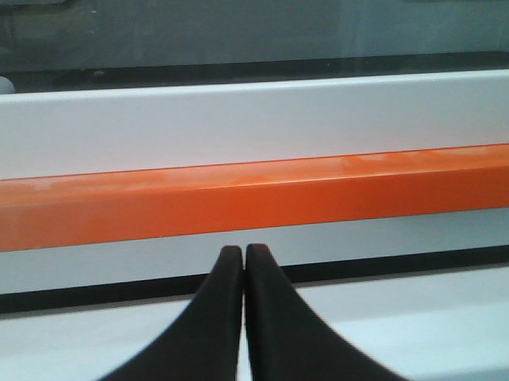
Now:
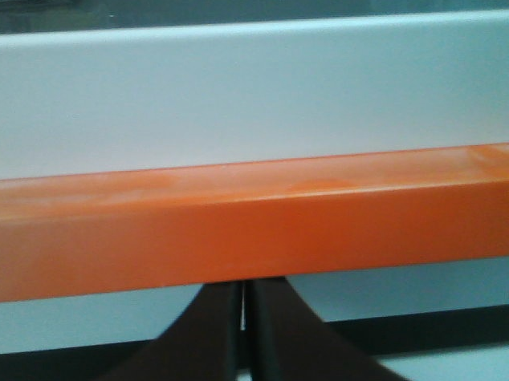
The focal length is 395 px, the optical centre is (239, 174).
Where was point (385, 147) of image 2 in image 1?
[299, 156]
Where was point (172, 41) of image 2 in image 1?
[167, 93]
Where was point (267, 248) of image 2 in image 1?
[221, 214]
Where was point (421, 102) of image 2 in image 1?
[320, 128]
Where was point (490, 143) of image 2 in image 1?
[362, 153]
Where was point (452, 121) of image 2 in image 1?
[339, 140]
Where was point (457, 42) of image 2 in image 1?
[338, 94]
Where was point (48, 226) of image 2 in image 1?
[96, 202]
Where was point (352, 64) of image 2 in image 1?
[275, 106]
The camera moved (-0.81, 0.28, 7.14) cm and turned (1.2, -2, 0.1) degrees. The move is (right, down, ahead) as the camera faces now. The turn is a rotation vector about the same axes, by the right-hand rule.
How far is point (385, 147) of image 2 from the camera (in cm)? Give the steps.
Same point in image 1: (299, 156)
Lens distortion: small
Corrected for the turn = (299, 156) rotated by (-1.2, 2, -0.1) degrees = (313, 164)
Shift in x = 313 - 385 = -72 px
Pixels from centre = 313 - 239 = 74 px
Depth = (focal length * move right - pixels from centre * move ahead) / shift = (395 * (-0.81) - 74 * 7.14) / (-72) = (-319.95 - 528.36) / (-72) = -848.31 / (-72) = 11.8 cm
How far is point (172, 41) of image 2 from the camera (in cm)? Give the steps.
Same point in image 1: (167, 93)
Lens distortion: small
Corrected for the turn = (167, 93) rotated by (-1.2, 2, -0.1) degrees = (181, 102)
Shift in y = 102 - 41 = 61 px
Pixels from centre = 102 - 174 = -72 px
Depth = (focal length * move down - pixels from centre * move ahead) / shift = (395 * 0.28 - (-72) * 7.14) / 61 = (110.6 - (-514.08)) / 61 = 624.68 / 61 = 10.2 cm
